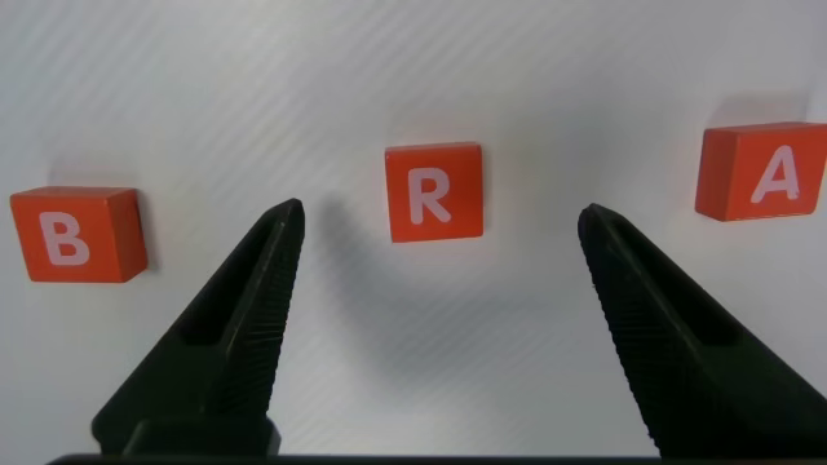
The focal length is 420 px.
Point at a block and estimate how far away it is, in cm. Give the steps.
Position in the image: (432, 172)
Opposite edges: (388, 195), (483, 188)
Size in the image = √((483 - 388)² + (195 - 188)²) = 95 px
Real size ≈ 2.9 cm
Distance from the camera = focal length × real size / size in the image = 420 × 2.9 / 95 = 12.8 cm
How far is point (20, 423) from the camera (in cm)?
16.5
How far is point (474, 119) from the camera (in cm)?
13.7
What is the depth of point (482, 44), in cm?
13.1
